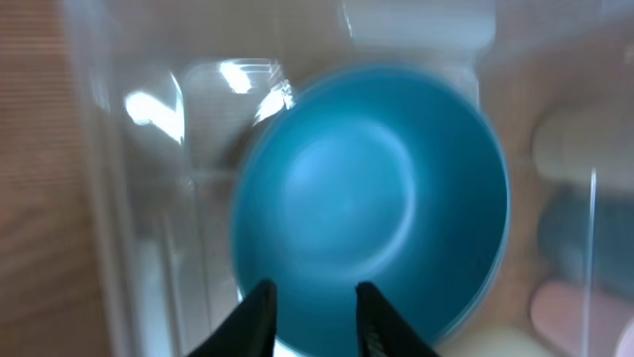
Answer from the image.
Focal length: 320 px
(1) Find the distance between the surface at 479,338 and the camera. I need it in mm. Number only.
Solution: 319
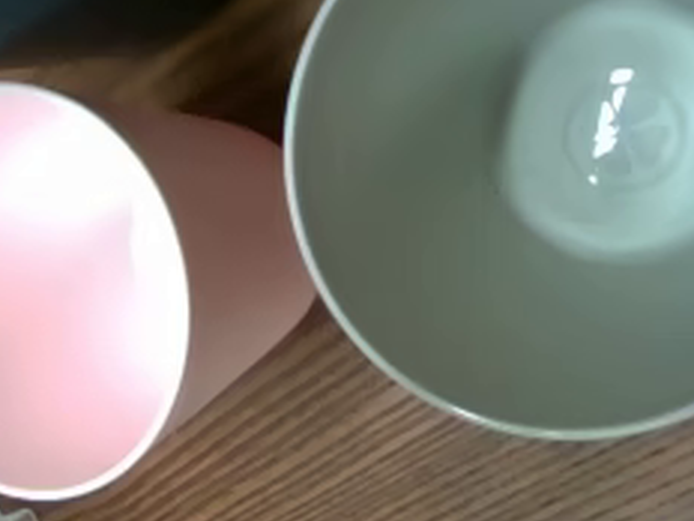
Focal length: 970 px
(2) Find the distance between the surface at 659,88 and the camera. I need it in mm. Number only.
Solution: 200
